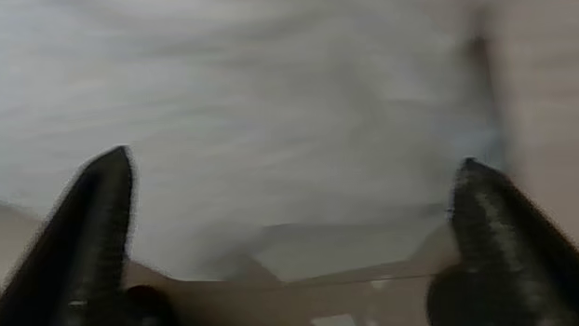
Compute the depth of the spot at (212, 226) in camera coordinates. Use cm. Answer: It's about 34.9 centimeters away.
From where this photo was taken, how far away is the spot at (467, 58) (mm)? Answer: The depth is 260 millimeters.
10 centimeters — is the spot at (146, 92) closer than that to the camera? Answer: No.
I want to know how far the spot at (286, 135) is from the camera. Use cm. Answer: 28.8 centimeters or so.
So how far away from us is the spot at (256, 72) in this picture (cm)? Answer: Maybe 25.5 centimeters.
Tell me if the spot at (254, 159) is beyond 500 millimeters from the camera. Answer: No.
